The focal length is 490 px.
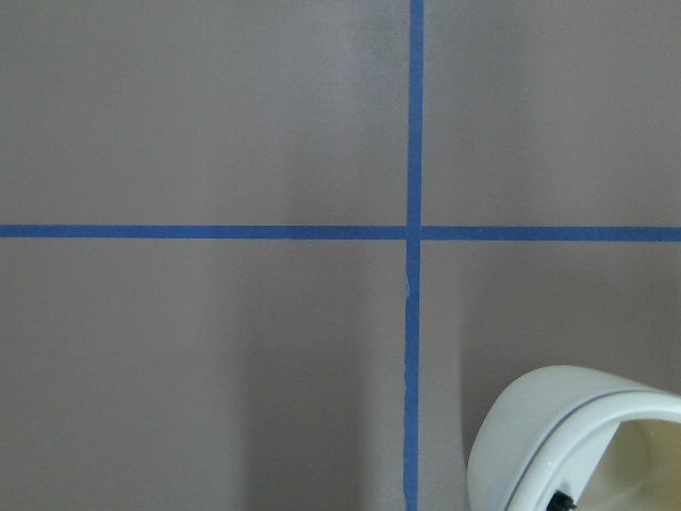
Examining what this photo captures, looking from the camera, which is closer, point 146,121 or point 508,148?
point 508,148

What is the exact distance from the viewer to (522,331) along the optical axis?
341mm

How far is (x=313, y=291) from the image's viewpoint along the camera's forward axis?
0.36 m

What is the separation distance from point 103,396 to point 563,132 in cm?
39.0

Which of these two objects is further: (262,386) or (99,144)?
(99,144)

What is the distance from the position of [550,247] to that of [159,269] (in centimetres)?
28.7

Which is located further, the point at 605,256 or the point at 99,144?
the point at 99,144

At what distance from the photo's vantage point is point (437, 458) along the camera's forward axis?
341 millimetres

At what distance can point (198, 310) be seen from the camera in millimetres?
369

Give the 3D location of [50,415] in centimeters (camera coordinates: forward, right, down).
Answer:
(37.6, -22.4, 12.4)

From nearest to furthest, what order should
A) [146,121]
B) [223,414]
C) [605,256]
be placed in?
[605,256] → [223,414] → [146,121]

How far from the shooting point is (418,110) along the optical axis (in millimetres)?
361

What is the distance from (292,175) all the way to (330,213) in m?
0.04

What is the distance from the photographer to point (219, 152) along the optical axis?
1.234 ft

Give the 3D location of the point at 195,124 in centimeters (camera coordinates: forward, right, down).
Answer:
(38.0, -11.3, -10.0)

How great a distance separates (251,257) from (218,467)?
15.5cm

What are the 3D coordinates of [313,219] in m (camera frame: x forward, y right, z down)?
(0.364, -0.021, -0.025)

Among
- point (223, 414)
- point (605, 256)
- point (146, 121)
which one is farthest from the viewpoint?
point (146, 121)

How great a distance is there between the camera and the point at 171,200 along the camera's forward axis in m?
0.38

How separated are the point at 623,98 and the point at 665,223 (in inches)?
3.62

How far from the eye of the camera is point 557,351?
1.108 ft

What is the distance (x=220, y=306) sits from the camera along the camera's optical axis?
36.7 cm
